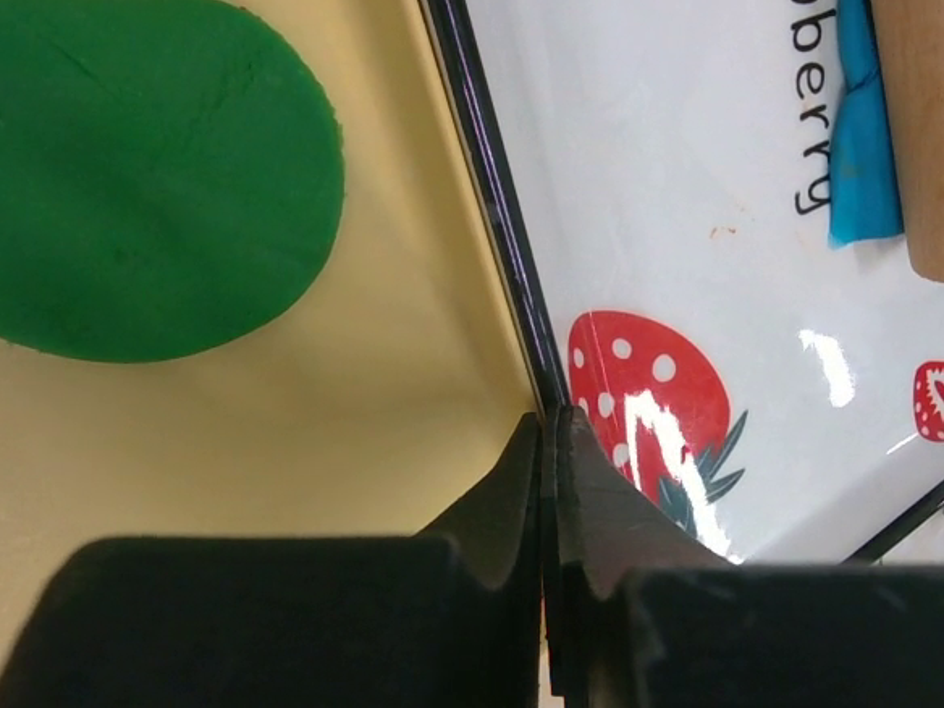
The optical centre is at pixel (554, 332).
Input: Position of the green disc w.r.t. the fingertips, camera axes x right, y down, z forward, in millimeters.
Output: (-69, -47, -42)
